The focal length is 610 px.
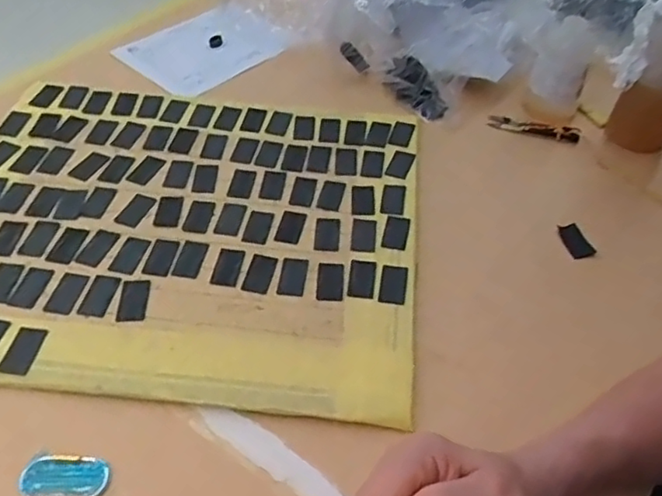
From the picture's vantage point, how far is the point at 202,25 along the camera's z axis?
0.844 meters

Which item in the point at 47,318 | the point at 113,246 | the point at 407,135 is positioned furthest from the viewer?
the point at 407,135

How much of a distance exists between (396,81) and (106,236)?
0.376m

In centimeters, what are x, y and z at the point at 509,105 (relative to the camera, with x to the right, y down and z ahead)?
(21.0, -16.8, 71.1)

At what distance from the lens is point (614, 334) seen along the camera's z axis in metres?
0.529

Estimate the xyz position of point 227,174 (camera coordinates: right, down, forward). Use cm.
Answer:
(-10.8, -7.7, 63.8)

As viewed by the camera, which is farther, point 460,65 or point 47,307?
point 460,65

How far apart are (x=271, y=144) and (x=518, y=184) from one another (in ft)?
0.880

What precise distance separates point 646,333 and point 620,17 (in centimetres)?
42.4

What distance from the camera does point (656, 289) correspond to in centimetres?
54.1

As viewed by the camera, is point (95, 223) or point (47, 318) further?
point (95, 223)

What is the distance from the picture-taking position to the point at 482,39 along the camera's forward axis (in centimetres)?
74.3

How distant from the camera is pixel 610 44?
0.766m

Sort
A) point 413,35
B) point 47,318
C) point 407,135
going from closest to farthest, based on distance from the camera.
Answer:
point 47,318 → point 407,135 → point 413,35

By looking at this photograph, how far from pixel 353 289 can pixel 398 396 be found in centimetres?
10.9

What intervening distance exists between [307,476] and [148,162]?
0.376 m

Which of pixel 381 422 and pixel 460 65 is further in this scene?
pixel 460 65

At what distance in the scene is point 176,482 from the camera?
0.434m

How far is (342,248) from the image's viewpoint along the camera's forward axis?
56.7 cm

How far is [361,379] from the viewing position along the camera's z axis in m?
0.469

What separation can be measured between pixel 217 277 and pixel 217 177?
0.140 meters

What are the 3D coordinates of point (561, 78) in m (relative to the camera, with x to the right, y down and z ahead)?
(0.247, -0.182, 0.645)

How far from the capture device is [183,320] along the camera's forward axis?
514 mm
